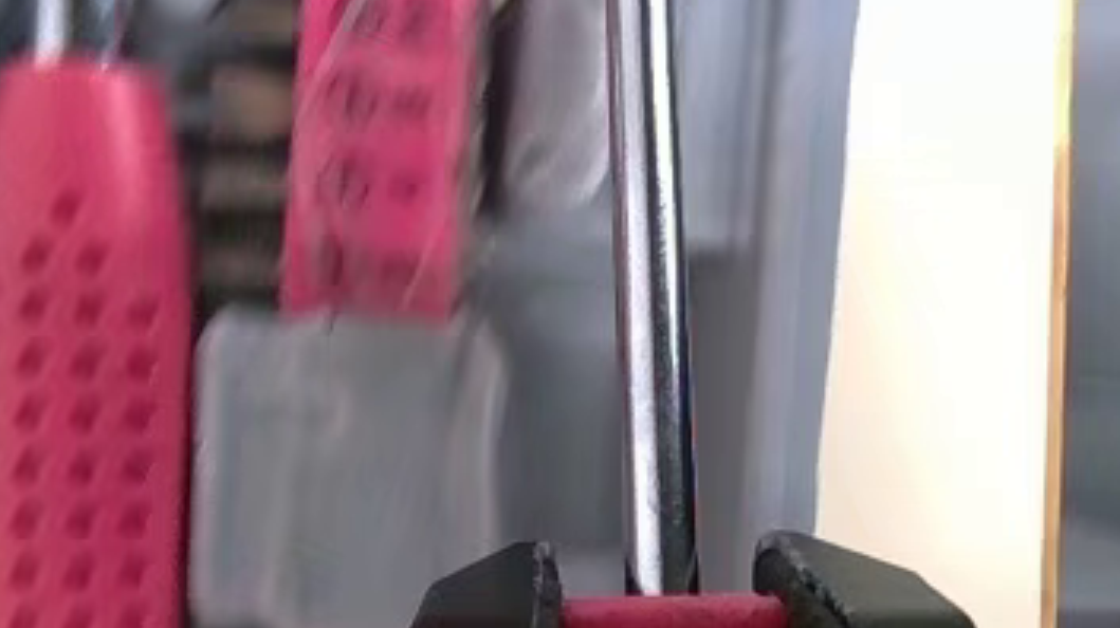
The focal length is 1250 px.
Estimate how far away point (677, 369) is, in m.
0.10
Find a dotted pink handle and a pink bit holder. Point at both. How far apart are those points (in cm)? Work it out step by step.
Dotted pink handle: pixel (42, 588), depth ≈ 11.3 cm
Pink bit holder: pixel (395, 45), depth ≈ 11.7 cm
Offset in the image plane ≈ 6.0 cm
Depth offset = 11.7 − 11.3 = 0.4 cm
Distance = √(offset in the image plane² + depth offset²) = √(6.0² + 0.4²) = 6.0 cm
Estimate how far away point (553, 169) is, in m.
0.12
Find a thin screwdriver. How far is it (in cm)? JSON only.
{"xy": [639, 299], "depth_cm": 10.3}
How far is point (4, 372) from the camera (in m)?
0.11
